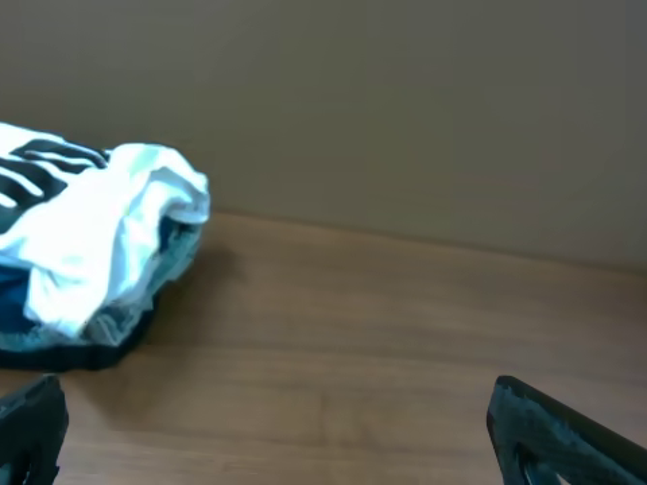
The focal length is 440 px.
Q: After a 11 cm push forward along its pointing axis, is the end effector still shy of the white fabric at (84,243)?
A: Yes.
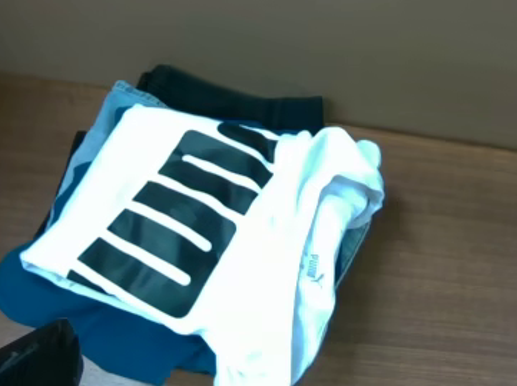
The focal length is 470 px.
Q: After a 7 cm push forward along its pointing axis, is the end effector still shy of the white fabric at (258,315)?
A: Yes.
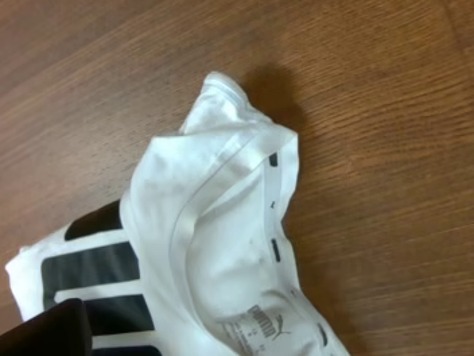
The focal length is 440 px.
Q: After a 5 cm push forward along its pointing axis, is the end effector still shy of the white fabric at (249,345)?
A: Yes.
